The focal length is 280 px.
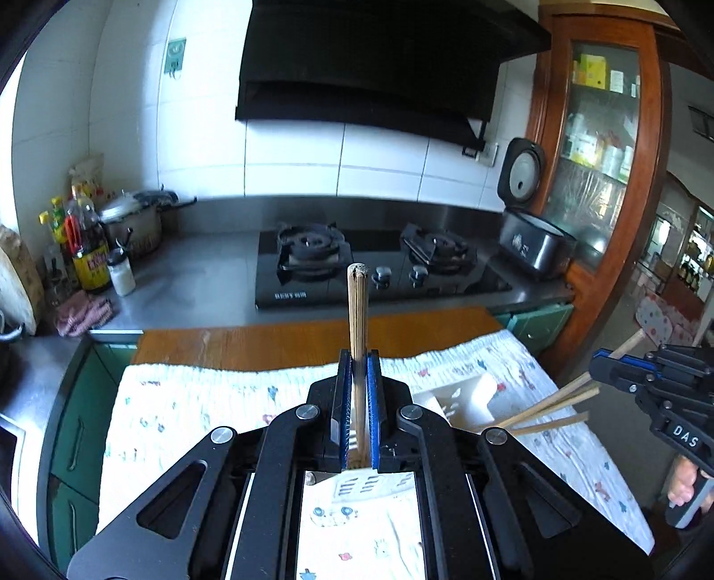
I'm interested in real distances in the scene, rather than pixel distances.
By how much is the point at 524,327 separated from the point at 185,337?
36.29 inches

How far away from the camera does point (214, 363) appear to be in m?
0.40

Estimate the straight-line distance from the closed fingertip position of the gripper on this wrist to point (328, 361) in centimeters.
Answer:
33.9

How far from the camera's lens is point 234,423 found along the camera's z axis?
32.1 centimetres

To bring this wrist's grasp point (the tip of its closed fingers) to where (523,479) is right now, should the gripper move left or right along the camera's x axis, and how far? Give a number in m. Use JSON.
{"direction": "right", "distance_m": 0.043}

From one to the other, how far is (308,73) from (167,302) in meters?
0.73

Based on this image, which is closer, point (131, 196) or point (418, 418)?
point (418, 418)

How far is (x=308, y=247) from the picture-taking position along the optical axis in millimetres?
734

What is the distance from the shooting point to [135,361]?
0.36m

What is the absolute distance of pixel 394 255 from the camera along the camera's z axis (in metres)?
0.86

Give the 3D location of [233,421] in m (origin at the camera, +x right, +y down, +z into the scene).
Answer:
(-0.178, 0.186, 0.323)

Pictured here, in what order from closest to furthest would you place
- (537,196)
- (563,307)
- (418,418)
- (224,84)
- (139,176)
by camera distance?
(418,418)
(224,84)
(139,176)
(563,307)
(537,196)

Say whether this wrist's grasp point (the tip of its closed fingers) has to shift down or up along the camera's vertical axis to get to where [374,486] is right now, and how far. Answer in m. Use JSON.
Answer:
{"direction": "down", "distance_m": 0.159}

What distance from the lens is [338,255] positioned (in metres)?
0.76

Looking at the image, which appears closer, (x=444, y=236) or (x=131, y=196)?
(x=131, y=196)

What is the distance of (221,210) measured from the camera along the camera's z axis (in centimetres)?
83.2

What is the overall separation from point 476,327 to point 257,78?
892 mm

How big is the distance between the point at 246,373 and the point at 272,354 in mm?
62

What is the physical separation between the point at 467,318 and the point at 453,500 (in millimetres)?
614

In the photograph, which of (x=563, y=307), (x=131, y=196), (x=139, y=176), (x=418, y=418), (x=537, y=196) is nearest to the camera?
(x=418, y=418)

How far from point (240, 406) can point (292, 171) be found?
2.542 feet

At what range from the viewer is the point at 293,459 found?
0.06 meters

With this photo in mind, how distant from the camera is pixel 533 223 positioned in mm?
835

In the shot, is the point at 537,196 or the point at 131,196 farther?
the point at 537,196

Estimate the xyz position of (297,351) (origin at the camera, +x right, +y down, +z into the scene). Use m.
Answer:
(-0.109, 0.109, 0.463)

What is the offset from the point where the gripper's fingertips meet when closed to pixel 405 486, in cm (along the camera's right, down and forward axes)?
(5.3, 19.4, 12.3)

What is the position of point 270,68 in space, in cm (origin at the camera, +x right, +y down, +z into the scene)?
(-25.9, -63.3, 57.1)
